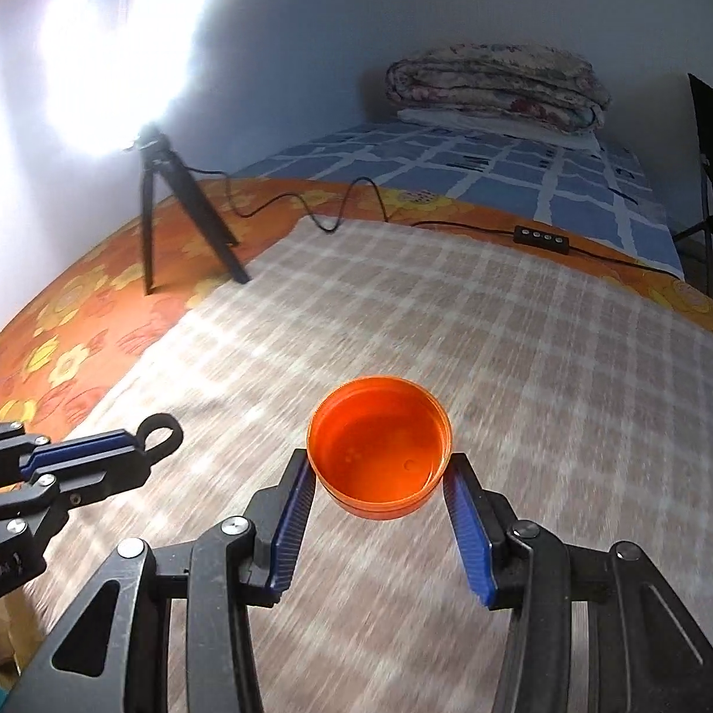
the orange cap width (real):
5 cm
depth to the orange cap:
12 cm
